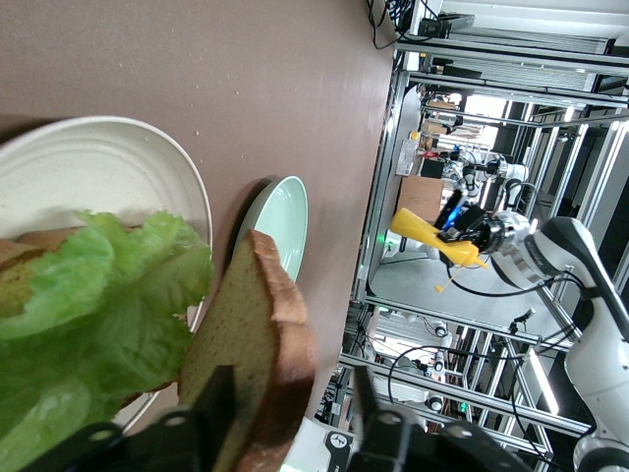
What's the z-distance of the top bread slice located at (257, 344) from the camera?
about 0.147 m
Could you tell me how far apart pixel (258, 123) and pixel (298, 34) really are?
about 0.133 m
what is distance between pixel (508, 245) and the top bread slice located at (257, 344)
about 0.627 m
Relative to the camera, is pixel (258, 123) nearer than pixel (51, 152)?
nope
pixel (298, 34) further from lens than pixel (345, 277)
nope
Which sits closer to the camera, pixel (433, 50) or pixel (30, 216), in this frame?
pixel (30, 216)
For the log: distance between pixel (51, 152) and pixel (30, 216)?
about 0.032 m
